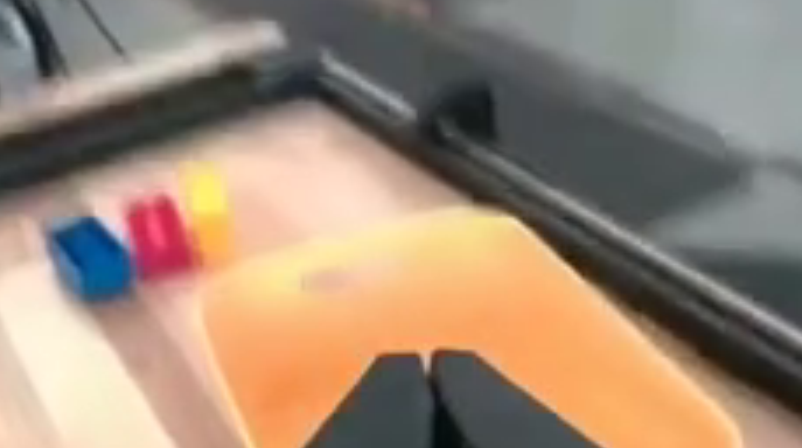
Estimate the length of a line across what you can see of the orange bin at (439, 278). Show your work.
Actual span ≈ 18.9 cm
Edges: (208, 330), (682, 369)
Span in the image = √((682 − 208)² + (369 − 330)²) = 476 px
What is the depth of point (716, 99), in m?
2.69
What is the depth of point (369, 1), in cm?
356.4
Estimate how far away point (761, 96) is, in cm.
267.7
